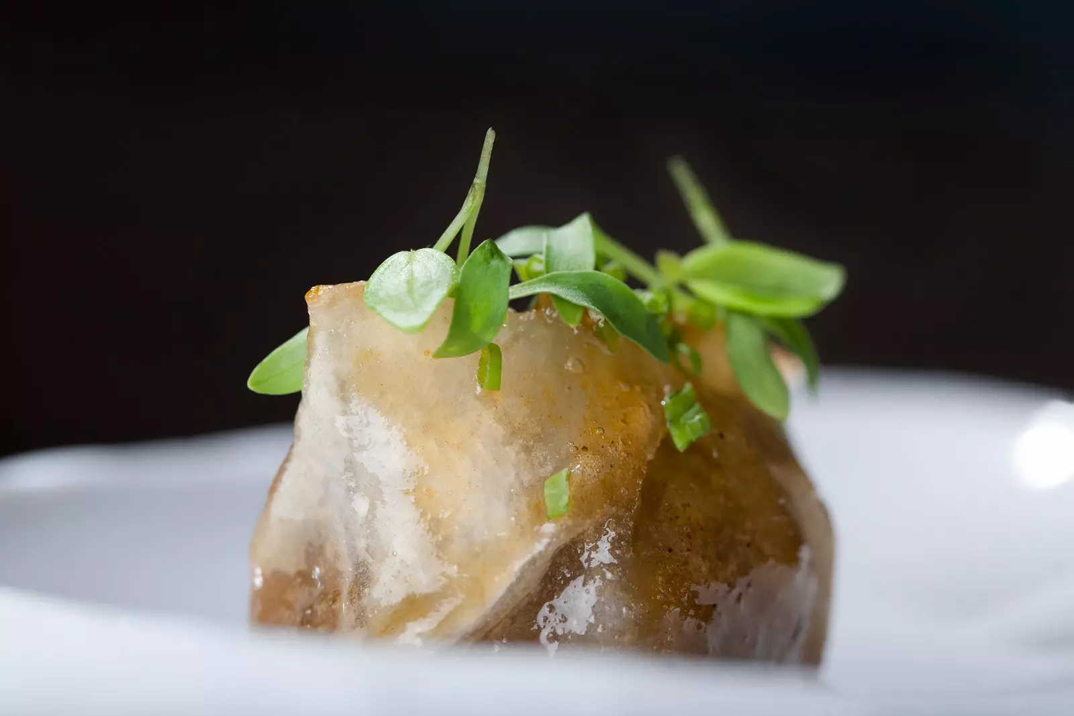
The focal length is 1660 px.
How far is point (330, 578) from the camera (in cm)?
13.6
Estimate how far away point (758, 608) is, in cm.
14.0
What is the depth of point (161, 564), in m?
0.187
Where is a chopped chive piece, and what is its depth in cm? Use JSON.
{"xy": [685, 417], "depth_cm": 13.9}
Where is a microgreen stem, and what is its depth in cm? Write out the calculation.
Position in the image: (476, 196)
Endpoints: (460, 264), (491, 129)
Apparent span = sqrt((491 - 460)^2 + (264 - 129)^2) = 139 px
Actual span ≈ 1.1 cm
Depth = focal length * actual span / apparent span = 1660 * 1.1 / 139 = 13.1 cm
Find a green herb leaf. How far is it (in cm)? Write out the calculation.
Position in the image: (762, 277)
Endpoints: (682, 269), (841, 288)
Apparent span = sqrt((841 - 682)^2 + (288 - 269)^2) = 160 px
Actual span ≈ 1.5 cm
Depth = focal length * actual span / apparent span = 1660 * 1.5 / 160 = 15.6 cm
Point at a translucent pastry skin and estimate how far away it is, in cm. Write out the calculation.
Position in the image: (475, 506)
Endpoints: (290, 459), (827, 549)
Apparent span = sqrt((827 - 290)^2 + (549 - 459)^2) = 544 px
Actual span ≈ 4.3 cm
Depth = focal length * actual span / apparent span = 1660 * 4.3 / 544 = 13.1 cm
